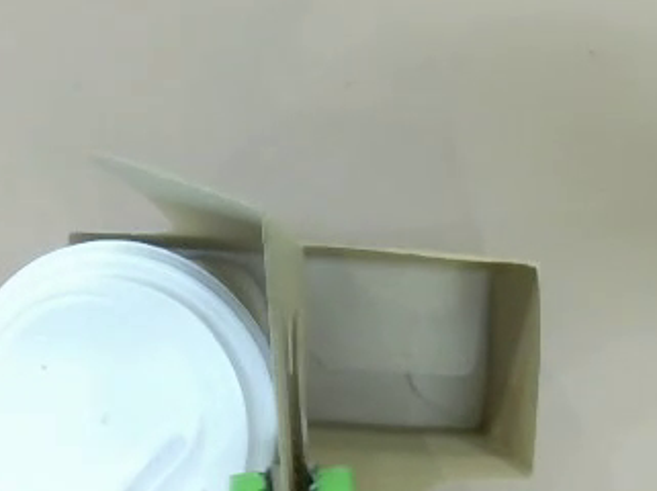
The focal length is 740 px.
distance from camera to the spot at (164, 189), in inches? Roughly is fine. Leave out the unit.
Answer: 14
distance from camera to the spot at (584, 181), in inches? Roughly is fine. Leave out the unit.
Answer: 14
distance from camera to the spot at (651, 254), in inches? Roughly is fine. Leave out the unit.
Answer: 14
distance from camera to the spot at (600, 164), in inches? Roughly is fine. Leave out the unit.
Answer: 14
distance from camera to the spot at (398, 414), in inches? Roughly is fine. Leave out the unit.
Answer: 14
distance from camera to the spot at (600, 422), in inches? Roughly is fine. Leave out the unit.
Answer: 14
